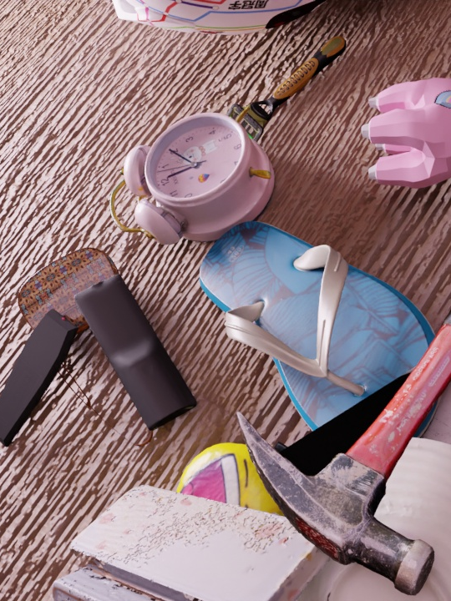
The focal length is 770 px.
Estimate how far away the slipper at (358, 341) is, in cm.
58.7
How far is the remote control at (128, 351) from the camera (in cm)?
64.8
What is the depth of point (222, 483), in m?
0.549
